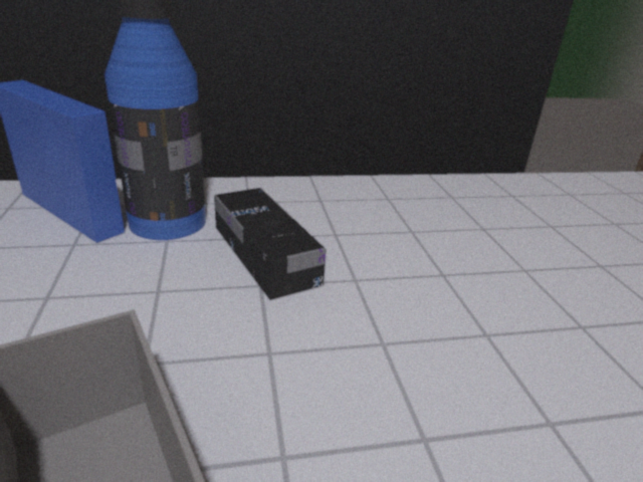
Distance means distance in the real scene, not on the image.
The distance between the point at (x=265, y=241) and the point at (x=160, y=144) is 9.0 cm.
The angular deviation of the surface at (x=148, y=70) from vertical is 25°.
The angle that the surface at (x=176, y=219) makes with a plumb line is 1°.
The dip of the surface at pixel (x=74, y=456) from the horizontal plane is 0°.
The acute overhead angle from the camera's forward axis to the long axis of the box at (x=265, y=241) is 31°.
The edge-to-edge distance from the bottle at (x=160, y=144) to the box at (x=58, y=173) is 0.4 cm.
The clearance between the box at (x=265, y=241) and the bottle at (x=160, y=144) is 0.9 cm.
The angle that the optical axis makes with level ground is 29°.
